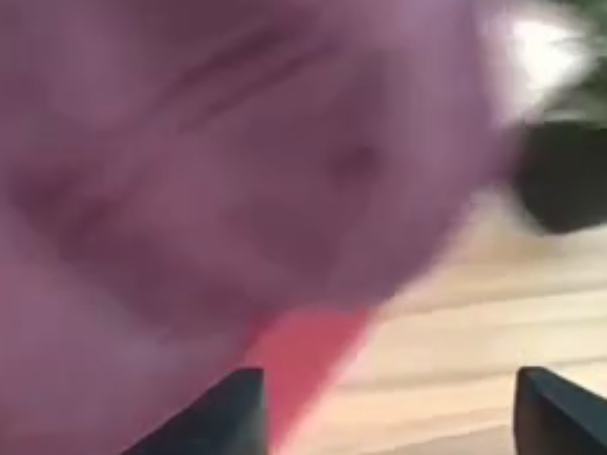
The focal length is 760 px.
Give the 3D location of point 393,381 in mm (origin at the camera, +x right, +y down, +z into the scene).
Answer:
(38, 66, 319)

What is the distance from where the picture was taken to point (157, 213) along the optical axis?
17.2 centimetres

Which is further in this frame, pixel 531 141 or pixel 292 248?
pixel 531 141

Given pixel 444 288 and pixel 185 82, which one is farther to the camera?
pixel 444 288

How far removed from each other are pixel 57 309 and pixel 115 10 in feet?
0.22

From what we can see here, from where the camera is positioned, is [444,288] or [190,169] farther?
[444,288]

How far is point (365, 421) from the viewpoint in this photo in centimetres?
30.5

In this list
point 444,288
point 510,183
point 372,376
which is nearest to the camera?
point 372,376

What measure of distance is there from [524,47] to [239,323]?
0.33 m

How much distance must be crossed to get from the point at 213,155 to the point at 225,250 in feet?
0.07

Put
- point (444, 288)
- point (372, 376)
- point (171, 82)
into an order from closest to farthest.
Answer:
point (171, 82), point (372, 376), point (444, 288)

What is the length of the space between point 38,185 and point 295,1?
6.8cm

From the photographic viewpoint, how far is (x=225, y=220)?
175 mm

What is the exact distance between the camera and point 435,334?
0.34m

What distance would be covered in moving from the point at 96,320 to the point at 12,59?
0.06 meters

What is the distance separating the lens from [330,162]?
17.4 cm

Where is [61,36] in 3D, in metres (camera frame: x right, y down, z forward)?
(-0.051, -0.040, 0.163)

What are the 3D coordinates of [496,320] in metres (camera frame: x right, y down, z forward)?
(0.094, 0.046, 0.363)

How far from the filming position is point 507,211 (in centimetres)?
39.5

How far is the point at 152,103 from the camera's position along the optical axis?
0.17 m

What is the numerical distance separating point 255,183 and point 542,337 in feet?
0.82

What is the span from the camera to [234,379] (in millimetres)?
100

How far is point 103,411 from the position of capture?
0.18 metres
